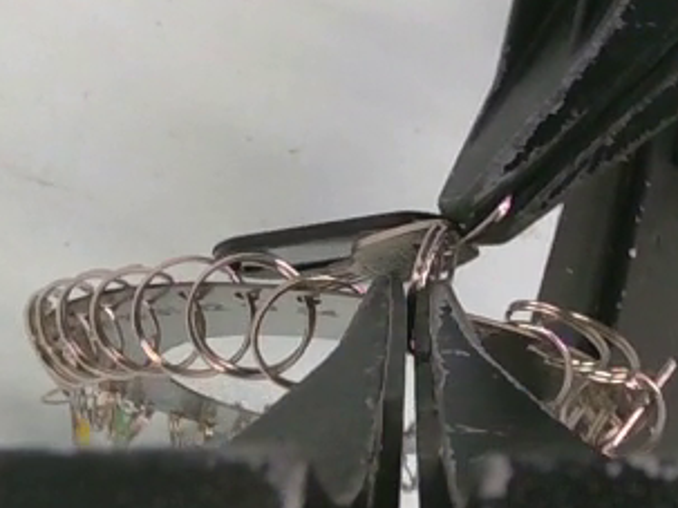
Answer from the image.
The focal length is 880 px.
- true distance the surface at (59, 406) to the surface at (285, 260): 19.1 centimeters
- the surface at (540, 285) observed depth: 42.6 centimeters
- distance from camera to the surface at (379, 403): 9.4 centimeters
